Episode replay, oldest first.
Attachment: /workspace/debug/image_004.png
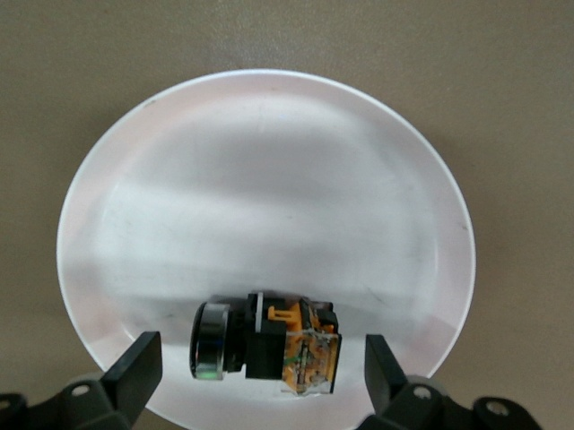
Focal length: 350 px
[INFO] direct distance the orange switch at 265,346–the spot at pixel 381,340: 5 cm.
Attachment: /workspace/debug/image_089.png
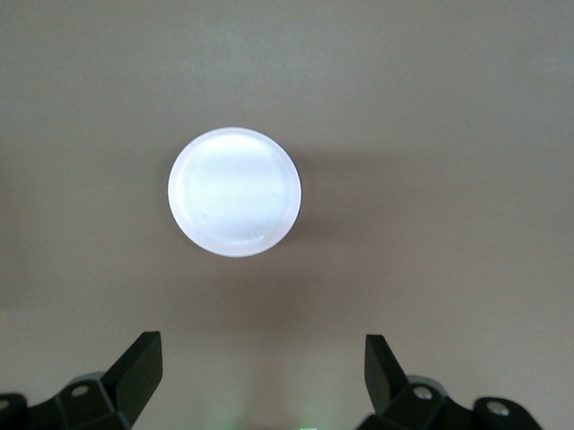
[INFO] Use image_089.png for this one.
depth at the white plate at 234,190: 50 cm.
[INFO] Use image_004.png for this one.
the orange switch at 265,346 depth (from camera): 15 cm.
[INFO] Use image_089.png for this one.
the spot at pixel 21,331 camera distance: 55 cm.
